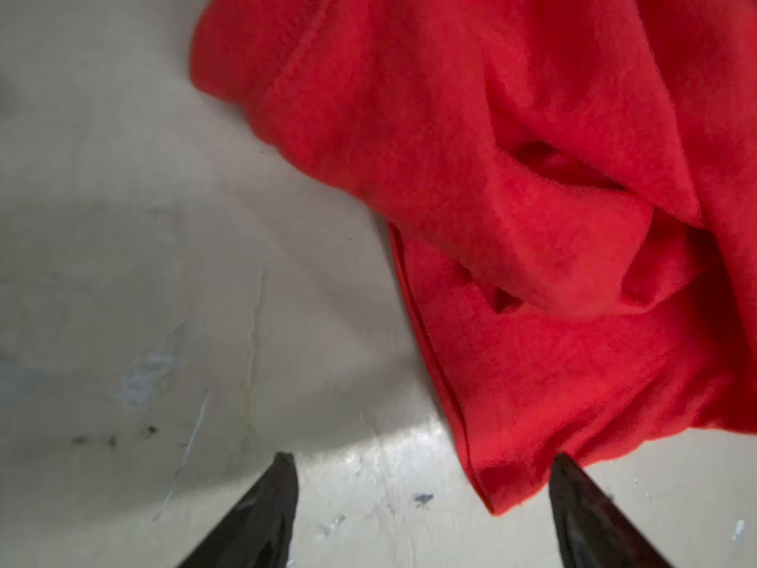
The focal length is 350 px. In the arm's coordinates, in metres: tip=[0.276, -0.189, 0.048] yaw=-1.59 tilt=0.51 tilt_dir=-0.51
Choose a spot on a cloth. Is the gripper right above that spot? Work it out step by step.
Cloth: pixel (644, 150)
Going straight down, the gripper lands at: (395, 416)
Gap right in the picture ≈ 0.058 m
Gap up in the picture ≈ 0.080 m
Picture right, in the arm's axes = (cos(yaw), sin(yaw)) = (cos(-1.59), sin(-1.59)) = (-0.019, -1.000)
Picture up, in the arm's axes = (-sin(yaw), cos(yaw)) = (1.000, -0.019)
Move = gap right × picture right + gap up × picture up = 0.058 × (-0.019, -1.000) + 0.080 × (1.000, -0.019) = (0.079, -0.060) m
Target = tip + move = (0.276, -0.189) + (0.079, -0.060) = (0.355, -0.249) m
Distance to move = √(0.079² + (-0.060)²) = 0.099 m
Lined up (within 0.02 m)? 0.099 ≥ 0.02, so no
